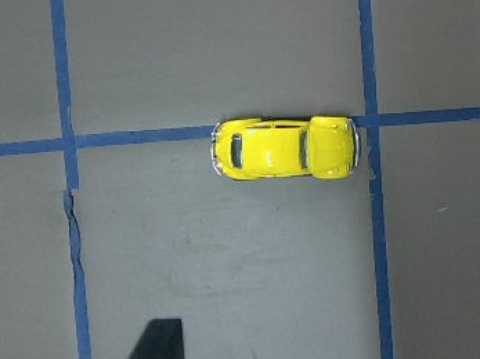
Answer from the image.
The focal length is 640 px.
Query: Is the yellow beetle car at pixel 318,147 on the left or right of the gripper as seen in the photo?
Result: left
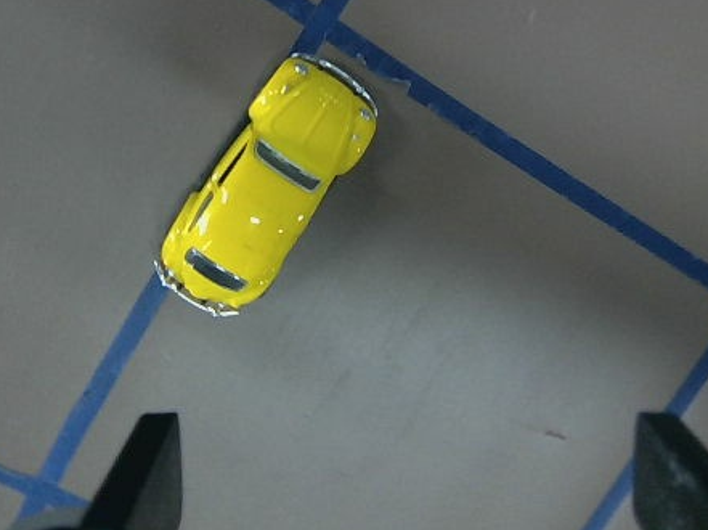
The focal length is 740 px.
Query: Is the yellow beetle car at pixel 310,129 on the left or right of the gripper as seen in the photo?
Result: left
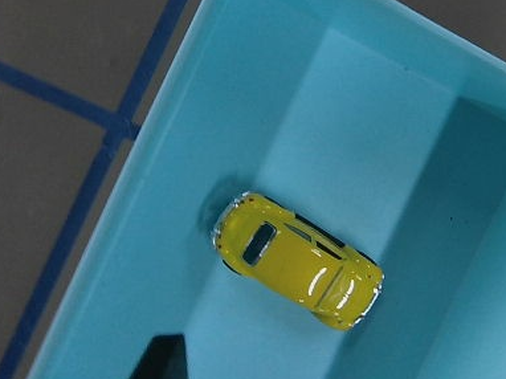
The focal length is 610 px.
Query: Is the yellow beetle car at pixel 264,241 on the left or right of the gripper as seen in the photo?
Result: left
